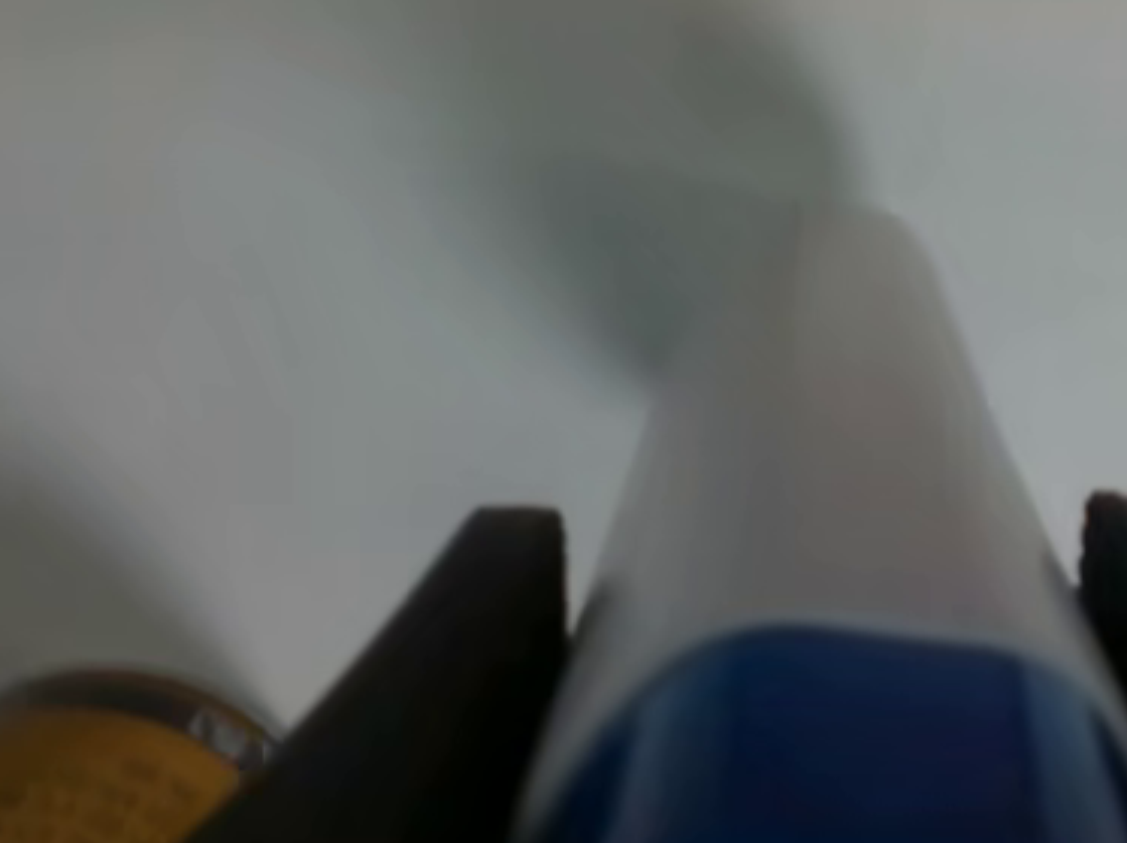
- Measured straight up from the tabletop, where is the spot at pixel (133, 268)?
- 0.00m
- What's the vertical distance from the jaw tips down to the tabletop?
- 0.14m
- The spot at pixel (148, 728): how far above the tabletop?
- 0.02m
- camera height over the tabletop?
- 0.25m
